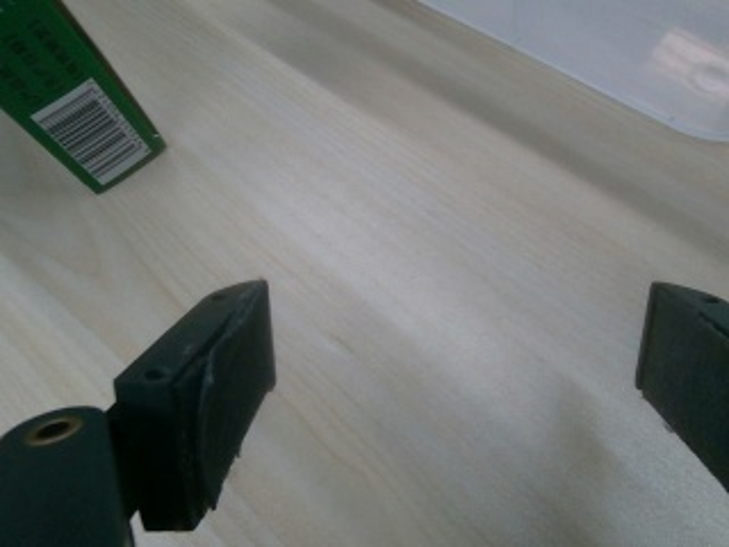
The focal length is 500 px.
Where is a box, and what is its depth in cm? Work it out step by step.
Location: (17, 44)
Endpoints: (9, 115), (83, 32)
Size in the image = √((83 - 9)² + (115 - 32)²) = 111 px
Actual size ≈ 2.9 cm
Depth = focal length × actual size / size in the image = 500 × 2.9 / 111 = 13.1 cm
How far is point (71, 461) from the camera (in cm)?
5.4
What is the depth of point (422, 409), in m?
0.126
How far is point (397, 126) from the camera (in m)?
0.167
